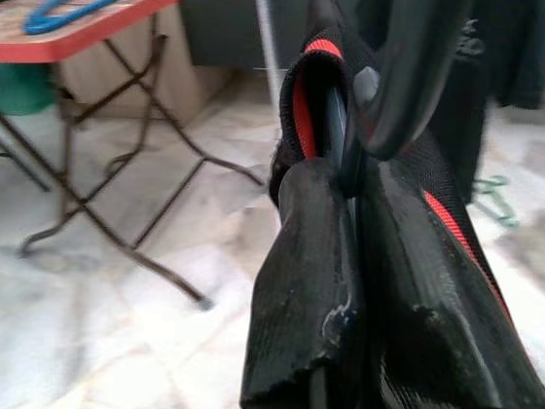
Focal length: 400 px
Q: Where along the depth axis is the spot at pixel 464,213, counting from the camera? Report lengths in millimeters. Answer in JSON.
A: {"value_mm": 107}
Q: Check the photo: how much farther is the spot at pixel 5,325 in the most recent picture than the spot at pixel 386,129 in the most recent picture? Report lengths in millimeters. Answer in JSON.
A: {"value_mm": 907}
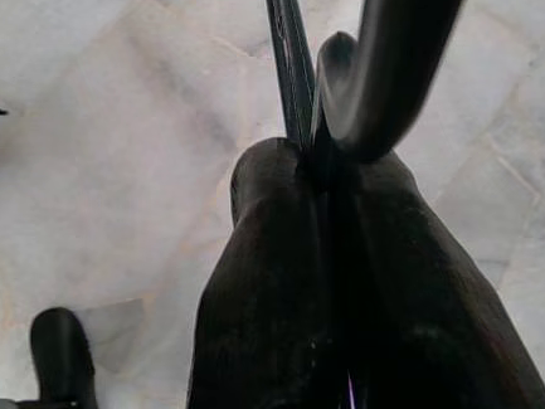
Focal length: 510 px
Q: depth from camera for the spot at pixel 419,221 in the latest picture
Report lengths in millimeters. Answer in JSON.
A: {"value_mm": 67}
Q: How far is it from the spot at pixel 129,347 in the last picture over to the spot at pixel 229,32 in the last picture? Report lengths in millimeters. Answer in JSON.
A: {"value_mm": 437}
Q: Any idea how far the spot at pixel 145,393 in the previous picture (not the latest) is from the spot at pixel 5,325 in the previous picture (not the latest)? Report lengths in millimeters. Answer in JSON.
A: {"value_mm": 423}
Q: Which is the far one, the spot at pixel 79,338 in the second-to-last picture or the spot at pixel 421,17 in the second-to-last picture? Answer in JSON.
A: {"value": "spot at pixel 79,338 in the second-to-last picture"}
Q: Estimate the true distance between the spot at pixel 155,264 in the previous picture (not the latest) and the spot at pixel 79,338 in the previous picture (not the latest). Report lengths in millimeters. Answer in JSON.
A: {"value_mm": 242}
